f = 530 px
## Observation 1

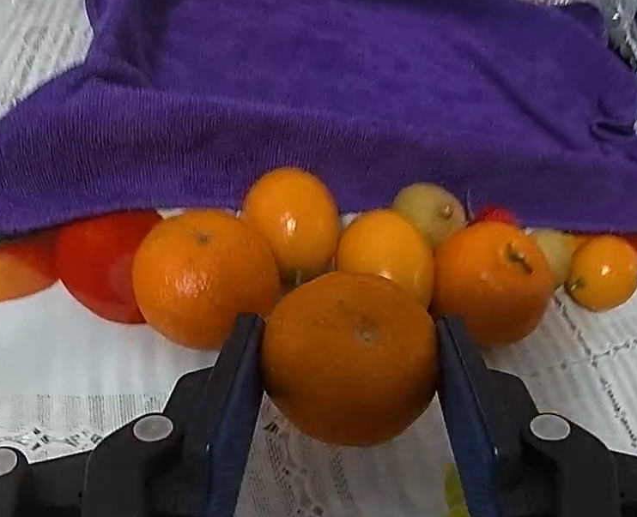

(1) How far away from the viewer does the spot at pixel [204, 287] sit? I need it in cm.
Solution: 13.5 centimetres
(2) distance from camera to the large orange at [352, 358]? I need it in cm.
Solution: 10.2 centimetres
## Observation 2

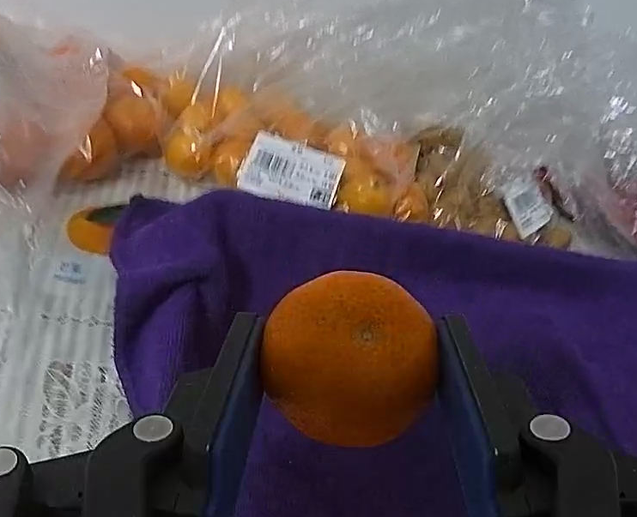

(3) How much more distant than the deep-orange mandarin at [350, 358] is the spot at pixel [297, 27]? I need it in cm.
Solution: 20.8 centimetres
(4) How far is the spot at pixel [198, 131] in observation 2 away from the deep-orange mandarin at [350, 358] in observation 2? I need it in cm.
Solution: 23.5 centimetres
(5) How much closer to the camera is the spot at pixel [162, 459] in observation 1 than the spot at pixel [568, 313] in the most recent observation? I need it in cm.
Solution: 23.1 centimetres
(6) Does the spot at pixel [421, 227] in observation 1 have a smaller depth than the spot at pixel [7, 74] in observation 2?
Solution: yes
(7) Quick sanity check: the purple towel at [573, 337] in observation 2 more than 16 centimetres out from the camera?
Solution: yes
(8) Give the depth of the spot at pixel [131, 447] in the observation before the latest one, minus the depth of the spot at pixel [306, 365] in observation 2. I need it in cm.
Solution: -3.1 centimetres
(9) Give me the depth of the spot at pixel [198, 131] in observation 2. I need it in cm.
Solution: 30.5 centimetres
